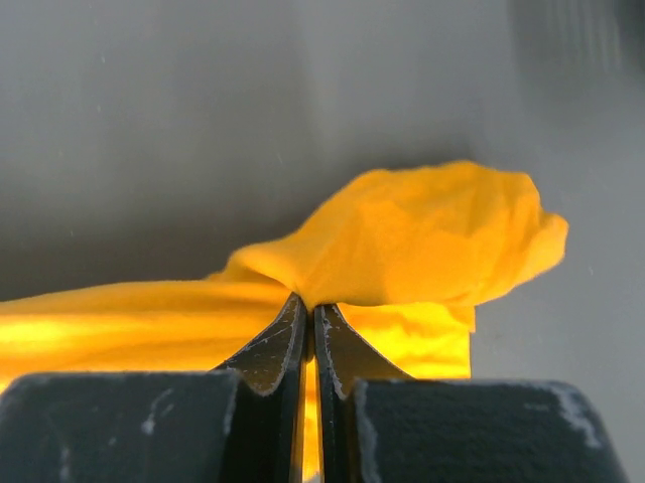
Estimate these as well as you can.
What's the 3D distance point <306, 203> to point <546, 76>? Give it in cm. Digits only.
13.9
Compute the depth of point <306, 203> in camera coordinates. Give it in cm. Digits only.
22.4
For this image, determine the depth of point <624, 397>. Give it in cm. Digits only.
22.7
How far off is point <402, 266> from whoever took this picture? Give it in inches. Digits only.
5.7
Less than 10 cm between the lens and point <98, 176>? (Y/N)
N
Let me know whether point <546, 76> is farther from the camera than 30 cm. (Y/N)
N
